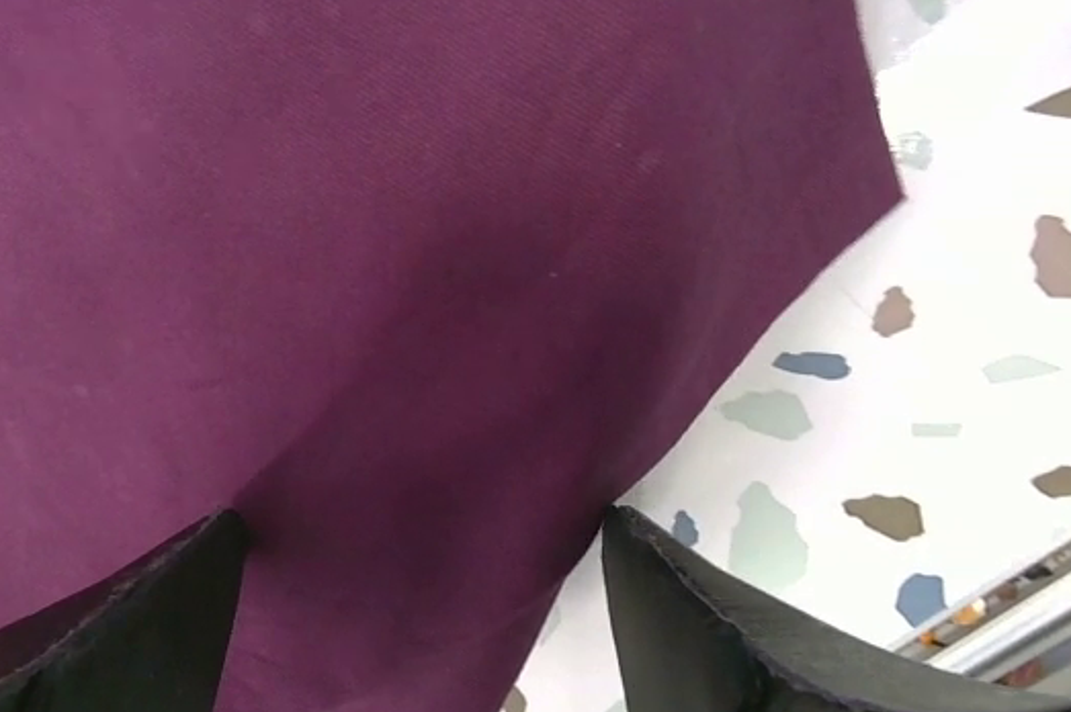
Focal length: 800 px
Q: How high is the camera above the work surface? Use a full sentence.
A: The camera is 0.183 m above the work surface.
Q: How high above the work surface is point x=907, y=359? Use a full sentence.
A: Relative to the work surface, the height of point x=907, y=359 is 0.000 m.
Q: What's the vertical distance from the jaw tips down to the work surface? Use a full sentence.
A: The tool tip's height over the work surface is 0.056 m.
